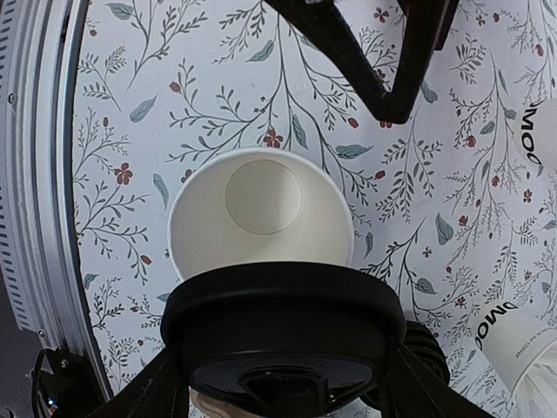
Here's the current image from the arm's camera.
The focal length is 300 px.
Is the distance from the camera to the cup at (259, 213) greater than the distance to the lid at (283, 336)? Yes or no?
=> yes
